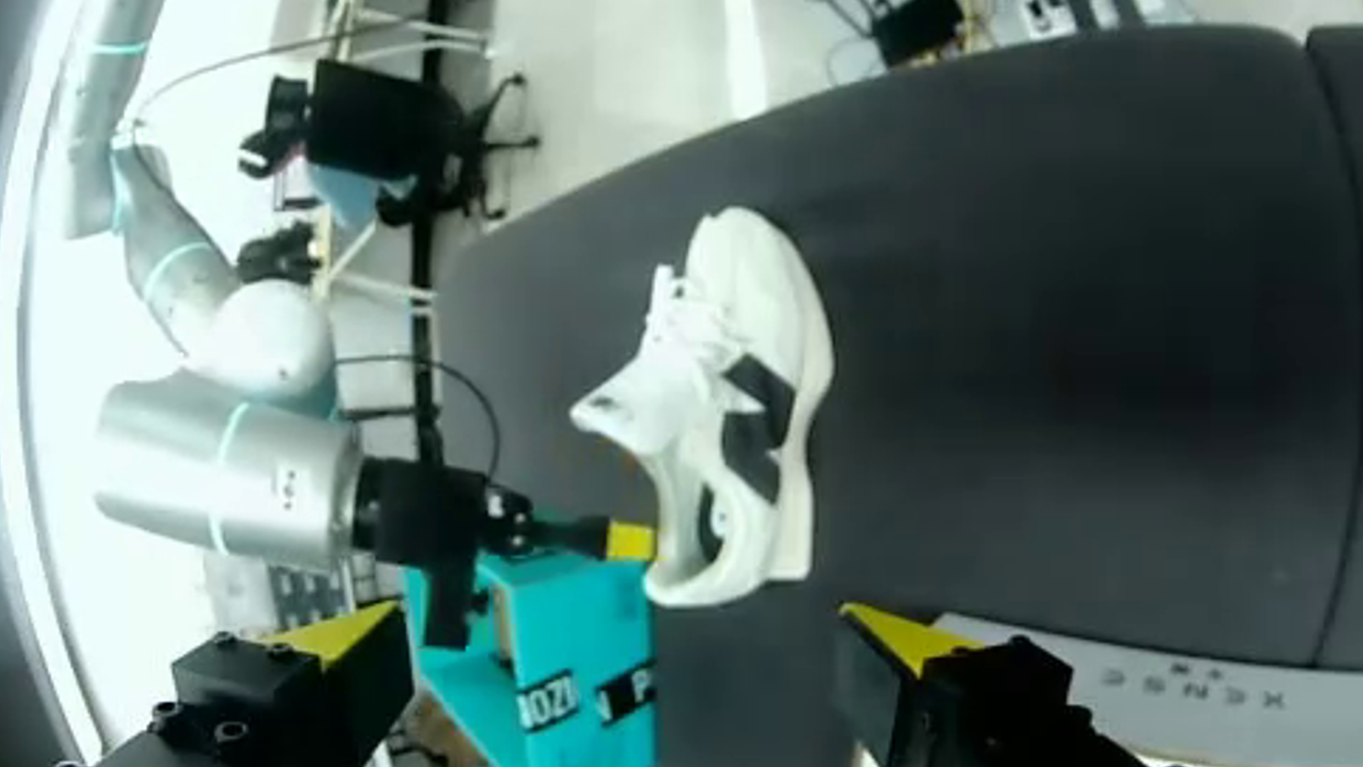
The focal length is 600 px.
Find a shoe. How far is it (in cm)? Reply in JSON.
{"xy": [737, 404], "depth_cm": 40.0}
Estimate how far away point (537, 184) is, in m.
2.267
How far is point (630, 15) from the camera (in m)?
1.760
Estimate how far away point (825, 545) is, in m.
0.421
